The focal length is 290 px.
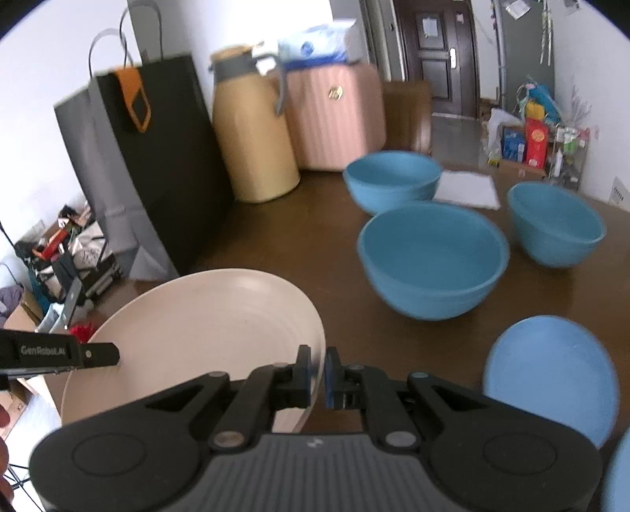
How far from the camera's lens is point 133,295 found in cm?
42.7

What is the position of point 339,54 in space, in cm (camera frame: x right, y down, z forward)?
(4.2, -41.2, 40.1)

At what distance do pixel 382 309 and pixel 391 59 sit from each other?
4.62 metres

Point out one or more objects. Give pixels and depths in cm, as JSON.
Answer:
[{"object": "cream plate", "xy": [205, 327], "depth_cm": 20.3}, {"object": "blue plate", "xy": [551, 378], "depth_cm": 20.0}]

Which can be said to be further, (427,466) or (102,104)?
(102,104)

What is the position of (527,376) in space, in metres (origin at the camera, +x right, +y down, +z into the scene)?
(0.198, 0.086, 0.210)

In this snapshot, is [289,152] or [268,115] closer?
[268,115]

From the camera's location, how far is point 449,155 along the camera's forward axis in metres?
2.61

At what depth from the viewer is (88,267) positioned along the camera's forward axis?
1.60 meters

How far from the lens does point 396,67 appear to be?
11.265 ft

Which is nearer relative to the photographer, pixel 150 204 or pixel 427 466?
pixel 427 466

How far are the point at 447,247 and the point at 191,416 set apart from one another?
337 millimetres

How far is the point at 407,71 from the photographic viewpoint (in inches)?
144.06

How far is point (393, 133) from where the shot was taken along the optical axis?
0.74 meters

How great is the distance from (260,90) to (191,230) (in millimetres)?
285

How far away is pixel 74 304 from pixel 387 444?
1.811ft

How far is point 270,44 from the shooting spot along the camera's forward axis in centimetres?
41.8

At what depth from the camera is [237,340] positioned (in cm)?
19.3
